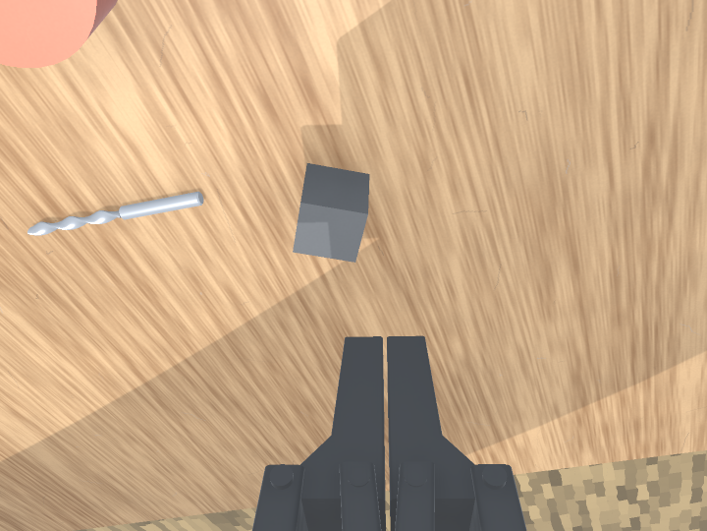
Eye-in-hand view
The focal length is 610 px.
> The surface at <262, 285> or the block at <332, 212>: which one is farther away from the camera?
The surface at <262, 285>.
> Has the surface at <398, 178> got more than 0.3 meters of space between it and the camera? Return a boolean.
False
